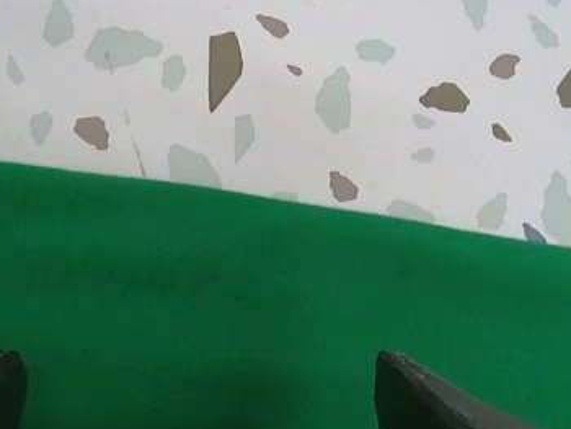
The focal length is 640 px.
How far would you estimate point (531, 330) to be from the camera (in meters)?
0.213

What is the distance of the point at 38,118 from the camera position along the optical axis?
0.576 feet

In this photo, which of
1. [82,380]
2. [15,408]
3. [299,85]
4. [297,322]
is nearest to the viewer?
[15,408]

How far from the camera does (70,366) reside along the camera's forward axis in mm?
161

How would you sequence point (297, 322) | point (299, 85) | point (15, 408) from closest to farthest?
point (15, 408) < point (297, 322) < point (299, 85)

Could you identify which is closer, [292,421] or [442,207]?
[292,421]

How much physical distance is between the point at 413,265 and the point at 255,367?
0.061 m

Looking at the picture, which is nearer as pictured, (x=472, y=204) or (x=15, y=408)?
(x=15, y=408)

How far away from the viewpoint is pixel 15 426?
0.133 meters

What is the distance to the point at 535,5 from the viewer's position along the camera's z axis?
248 millimetres

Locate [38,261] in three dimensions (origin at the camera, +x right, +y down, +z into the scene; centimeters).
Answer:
(-6.6, 1.2, 16.3)

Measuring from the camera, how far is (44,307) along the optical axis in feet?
0.530

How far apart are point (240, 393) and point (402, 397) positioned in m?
0.062

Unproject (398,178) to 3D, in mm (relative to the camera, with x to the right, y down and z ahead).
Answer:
(36, -11, 212)

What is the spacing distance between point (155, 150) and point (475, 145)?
0.110 meters

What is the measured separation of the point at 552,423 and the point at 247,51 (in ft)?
0.506

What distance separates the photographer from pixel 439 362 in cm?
19.9

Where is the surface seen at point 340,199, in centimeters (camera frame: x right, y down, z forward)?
(1.7, -0.4, 20.3)

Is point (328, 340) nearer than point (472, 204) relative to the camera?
Yes

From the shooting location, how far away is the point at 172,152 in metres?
0.187

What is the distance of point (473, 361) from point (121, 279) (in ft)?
0.370

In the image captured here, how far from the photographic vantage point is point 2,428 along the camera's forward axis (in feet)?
0.410
